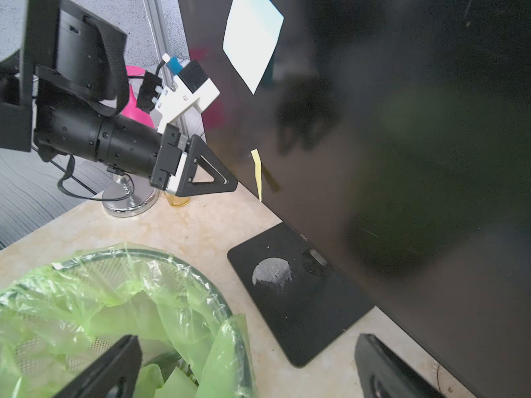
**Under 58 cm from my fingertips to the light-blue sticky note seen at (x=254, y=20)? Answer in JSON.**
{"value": true}

